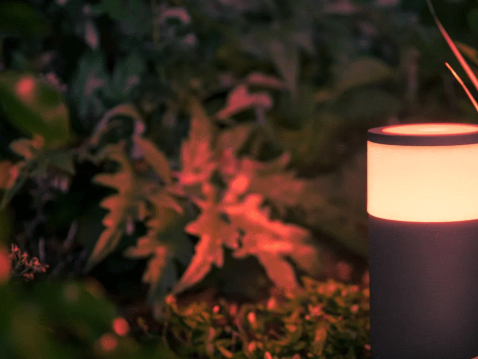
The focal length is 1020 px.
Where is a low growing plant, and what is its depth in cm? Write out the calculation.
Location: (279, 338)
Opposite edges: (166, 337), (367, 338)
Span in the image = sqrt((367 - 166)^2 + (338 - 337)^2) = 201 px
Physical span ≈ 22.4 cm
Distance = focal length * physical span / span in the image = 1020 * 22.4 / 201 = 113.7 cm
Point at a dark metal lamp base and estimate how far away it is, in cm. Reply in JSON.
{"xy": [430, 295], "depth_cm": 97.6}
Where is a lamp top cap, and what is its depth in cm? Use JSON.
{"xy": [432, 134], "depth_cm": 95.9}
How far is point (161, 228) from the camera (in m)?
1.233
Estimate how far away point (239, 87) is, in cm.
134.6
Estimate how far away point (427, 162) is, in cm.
95.9
